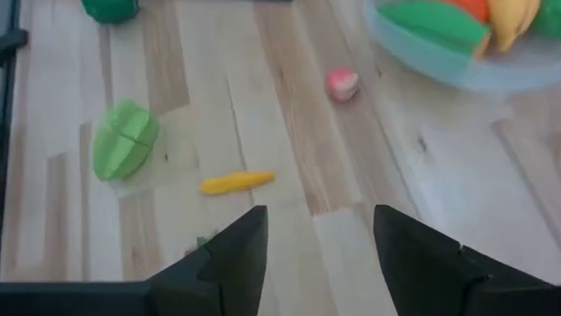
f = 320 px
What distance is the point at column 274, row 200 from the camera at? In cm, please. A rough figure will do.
That's 27 cm.

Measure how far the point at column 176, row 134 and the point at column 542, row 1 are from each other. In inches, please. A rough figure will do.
Close to 13 in.

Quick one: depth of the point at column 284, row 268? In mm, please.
248 mm or so.

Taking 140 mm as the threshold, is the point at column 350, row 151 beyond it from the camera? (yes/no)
Yes

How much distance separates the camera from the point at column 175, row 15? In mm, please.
That's 376 mm.

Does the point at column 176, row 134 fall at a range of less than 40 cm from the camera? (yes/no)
Yes

